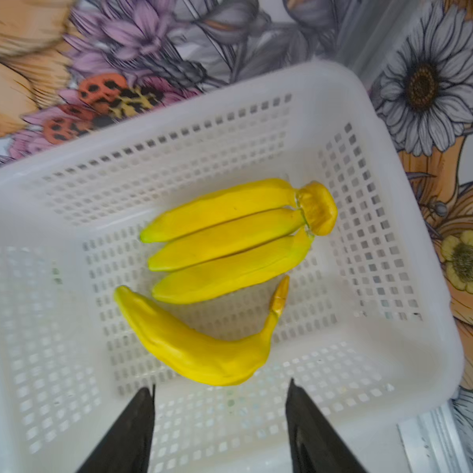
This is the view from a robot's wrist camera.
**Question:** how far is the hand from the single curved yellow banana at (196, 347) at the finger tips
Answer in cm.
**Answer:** 15.7 cm from the fingertips.

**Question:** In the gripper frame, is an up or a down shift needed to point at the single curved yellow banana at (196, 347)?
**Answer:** It's down.

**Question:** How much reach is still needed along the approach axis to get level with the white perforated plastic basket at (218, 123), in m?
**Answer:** Roughly 0.211 m ahead of the tips.

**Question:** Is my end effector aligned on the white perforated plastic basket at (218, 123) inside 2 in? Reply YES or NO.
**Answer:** NO.

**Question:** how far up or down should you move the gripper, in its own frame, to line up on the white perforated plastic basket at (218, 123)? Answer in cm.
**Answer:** Go 7.4 cm up.

